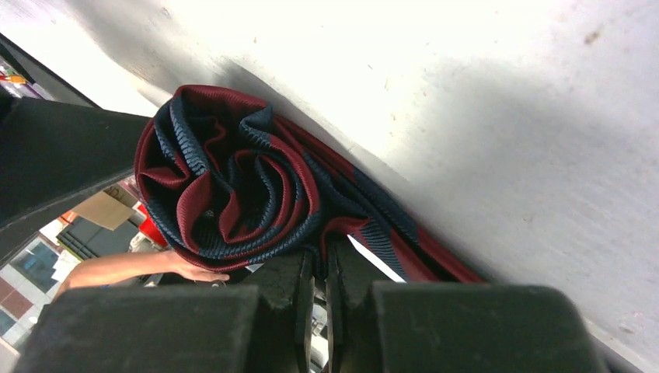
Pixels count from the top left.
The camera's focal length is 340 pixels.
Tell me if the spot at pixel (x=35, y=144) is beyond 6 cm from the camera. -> yes
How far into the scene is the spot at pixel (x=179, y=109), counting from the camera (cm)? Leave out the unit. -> 10.2
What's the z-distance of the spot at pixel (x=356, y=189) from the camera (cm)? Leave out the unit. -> 10.8
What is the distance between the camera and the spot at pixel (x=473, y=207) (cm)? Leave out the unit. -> 8.8
